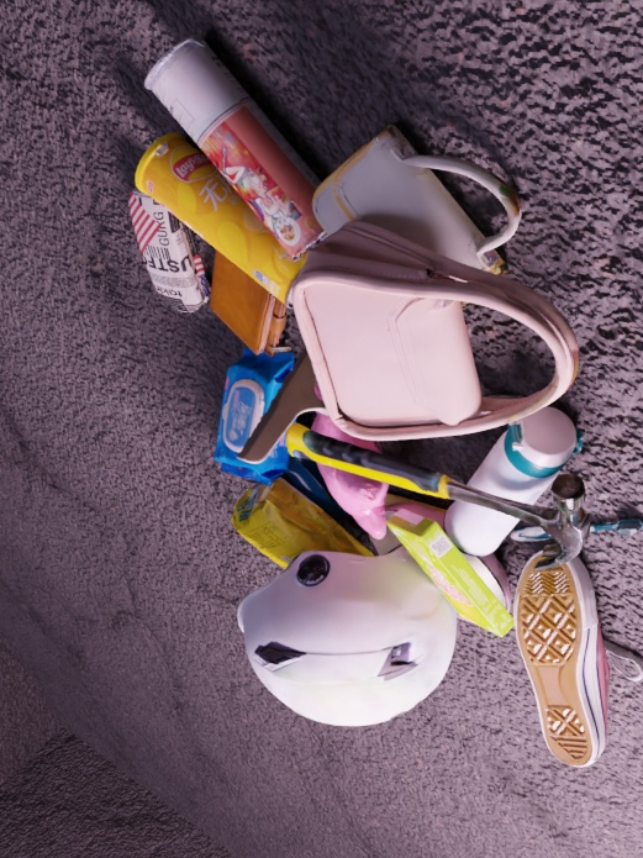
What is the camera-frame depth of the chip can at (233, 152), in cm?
105.8
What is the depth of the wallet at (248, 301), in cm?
125.3
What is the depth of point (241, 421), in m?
1.296
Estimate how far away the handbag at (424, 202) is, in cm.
96.9
